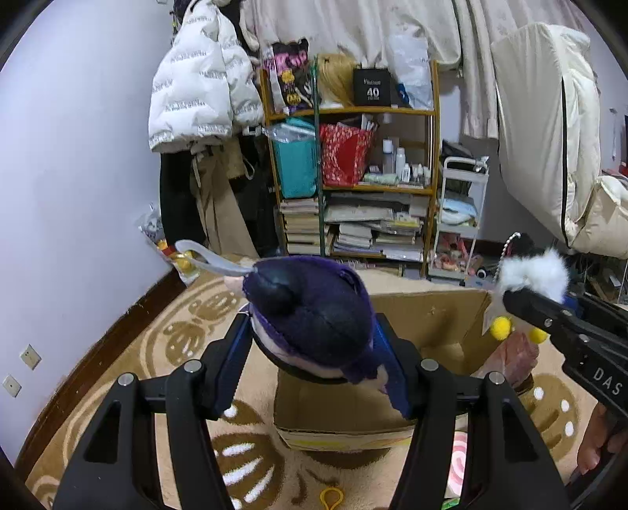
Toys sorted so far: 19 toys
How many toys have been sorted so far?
19 toys
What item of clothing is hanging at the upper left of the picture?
Jacket
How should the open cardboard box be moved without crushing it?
Lift gently, supporting the bottom
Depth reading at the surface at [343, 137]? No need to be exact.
856 millimeters
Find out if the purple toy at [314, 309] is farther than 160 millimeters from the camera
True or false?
false
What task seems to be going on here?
A gripper is moving a soft toy into or out of a cardboard box.
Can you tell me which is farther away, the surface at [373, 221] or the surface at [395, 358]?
the surface at [373, 221]
